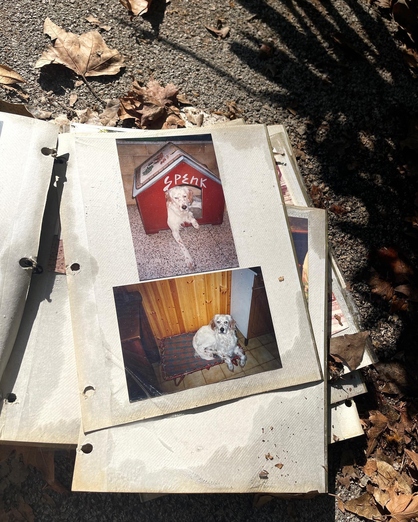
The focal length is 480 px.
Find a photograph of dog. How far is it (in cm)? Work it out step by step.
Location: (195, 330)
Opposite edges: (121, 344), (270, 316)
Apparent span = sqrt((270 - 121)**2 + (344 - 316)**2) = 152 px
Real span ~ 12.9 cm
Distance from the camera = focal length * real span / apparent span = 480 * 12.9 / 152 = 40.7 cm
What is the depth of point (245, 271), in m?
0.43
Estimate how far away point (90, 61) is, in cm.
50.4
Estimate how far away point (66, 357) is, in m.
0.40
